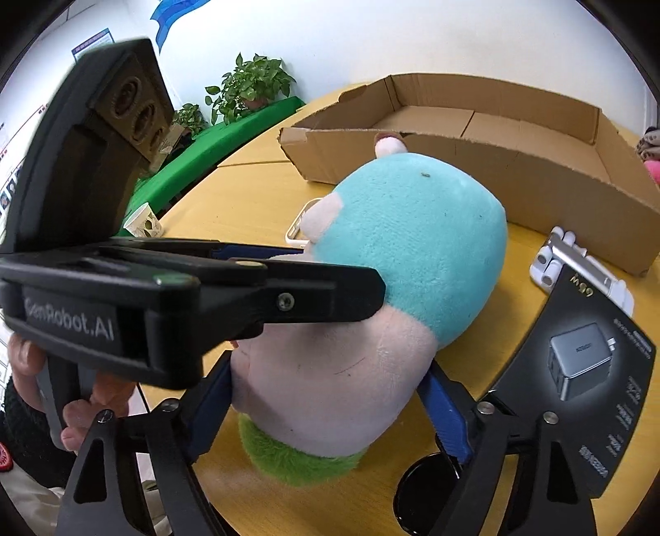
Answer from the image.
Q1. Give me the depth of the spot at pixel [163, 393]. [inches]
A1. 7.7 inches.

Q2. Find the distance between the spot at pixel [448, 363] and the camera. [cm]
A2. 14.2 centimeters.

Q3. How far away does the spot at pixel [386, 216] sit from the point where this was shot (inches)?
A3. 3.8 inches.

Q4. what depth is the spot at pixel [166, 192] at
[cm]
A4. 81.4 centimeters.

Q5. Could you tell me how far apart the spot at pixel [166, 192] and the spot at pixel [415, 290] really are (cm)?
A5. 105.2 centimeters.

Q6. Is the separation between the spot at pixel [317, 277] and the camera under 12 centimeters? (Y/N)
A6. Y.

